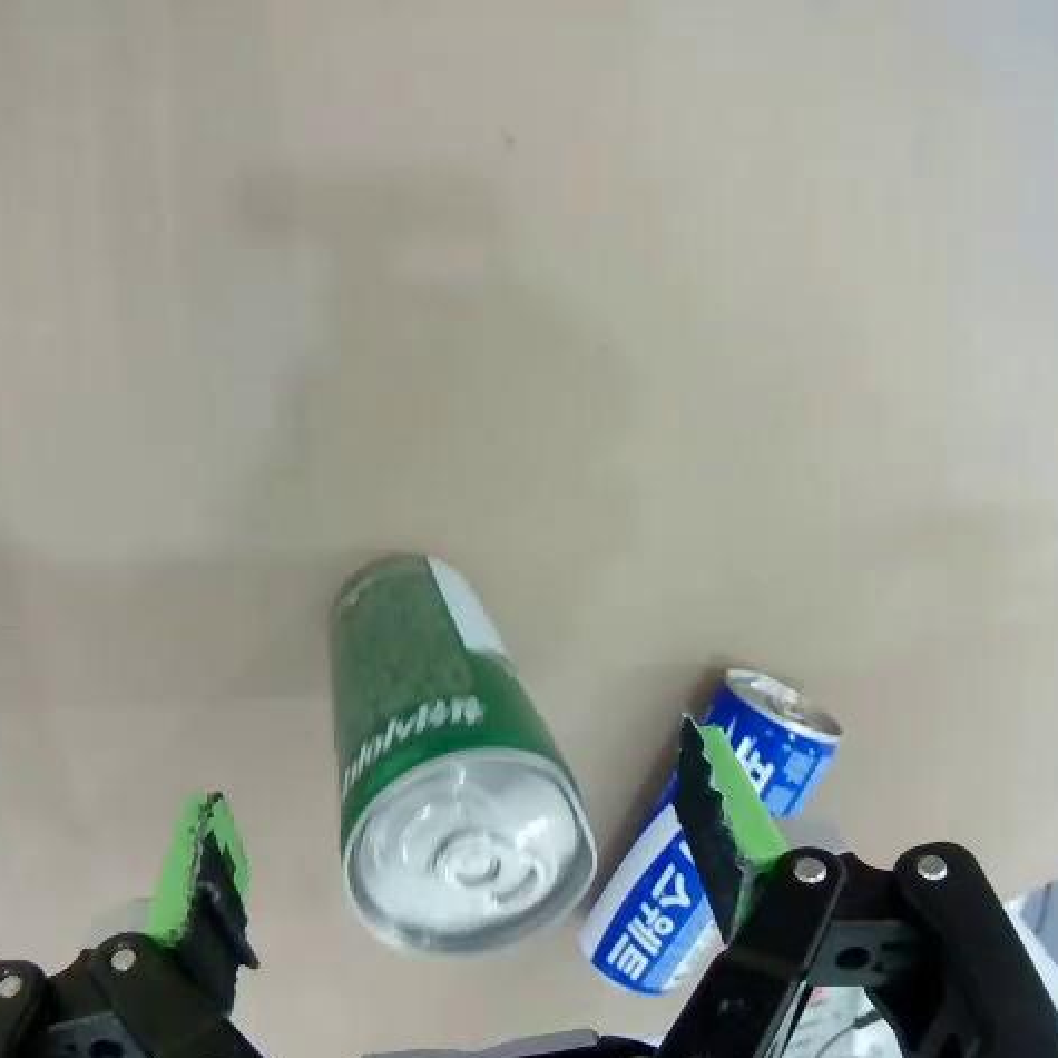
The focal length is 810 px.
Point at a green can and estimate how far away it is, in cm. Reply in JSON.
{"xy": [446, 769], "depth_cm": 14.6}
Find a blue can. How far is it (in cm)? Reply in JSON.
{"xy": [651, 905], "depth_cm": 28.3}
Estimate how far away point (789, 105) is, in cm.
23.8
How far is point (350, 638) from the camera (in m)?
0.23
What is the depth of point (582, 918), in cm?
33.1
